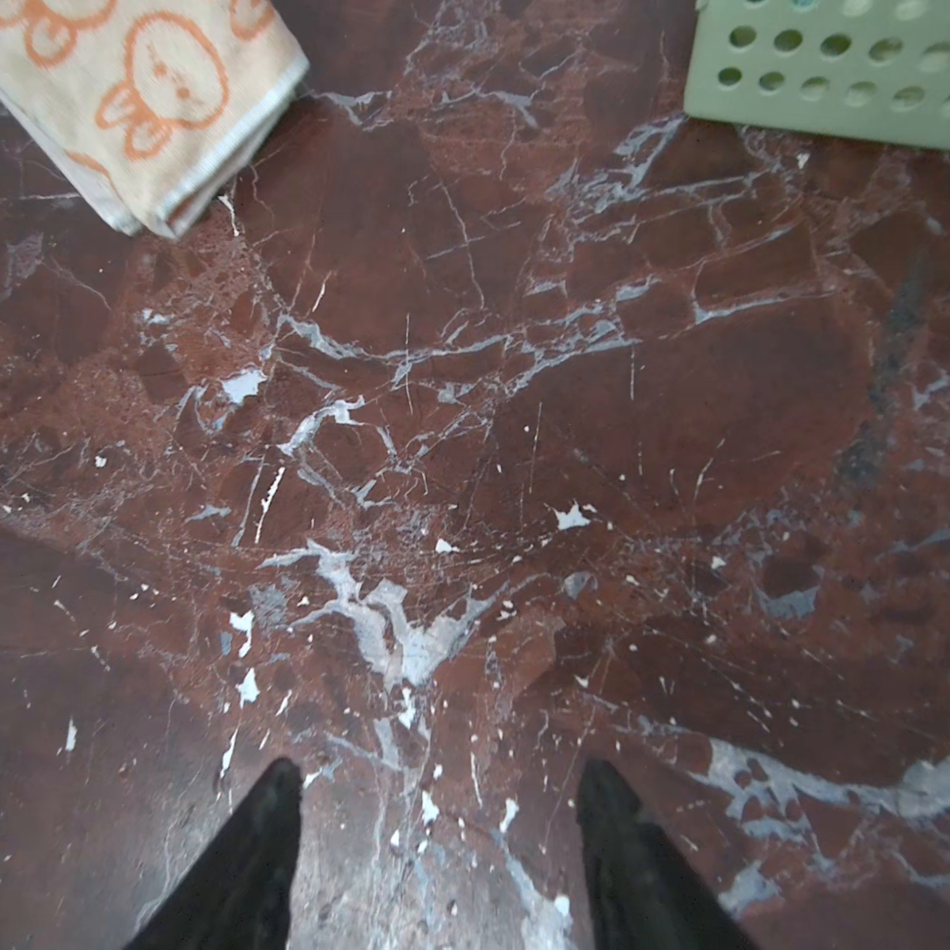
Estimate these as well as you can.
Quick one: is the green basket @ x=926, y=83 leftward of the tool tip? no
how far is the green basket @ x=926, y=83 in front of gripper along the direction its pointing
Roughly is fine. Close to 15 cm.
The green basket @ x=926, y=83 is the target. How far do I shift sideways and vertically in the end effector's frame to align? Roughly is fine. It's 17 cm right and 12 cm up.
